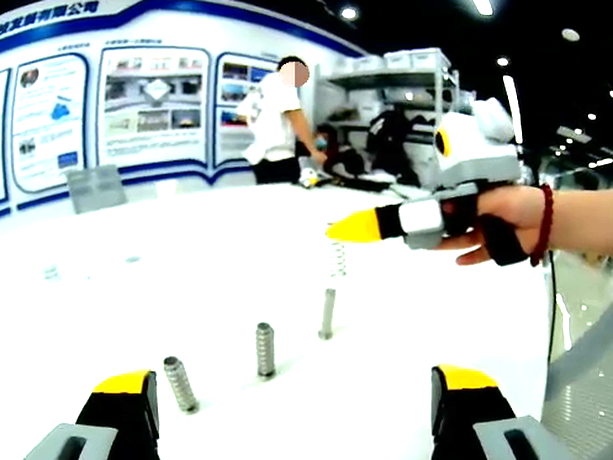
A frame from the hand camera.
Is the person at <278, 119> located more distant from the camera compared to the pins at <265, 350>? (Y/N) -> Y.
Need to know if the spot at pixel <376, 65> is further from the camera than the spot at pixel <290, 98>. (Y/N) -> Y.
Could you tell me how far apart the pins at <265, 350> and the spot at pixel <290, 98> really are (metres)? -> 1.59 m.
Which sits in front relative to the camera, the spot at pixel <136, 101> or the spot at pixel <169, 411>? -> The spot at pixel <169, 411>.
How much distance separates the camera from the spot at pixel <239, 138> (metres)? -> 2.31 m.
